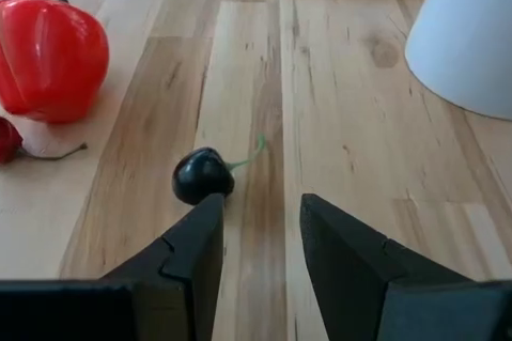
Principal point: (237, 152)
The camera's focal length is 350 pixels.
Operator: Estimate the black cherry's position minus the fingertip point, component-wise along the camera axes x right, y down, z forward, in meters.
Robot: [-0.023, -0.010, 0.029]
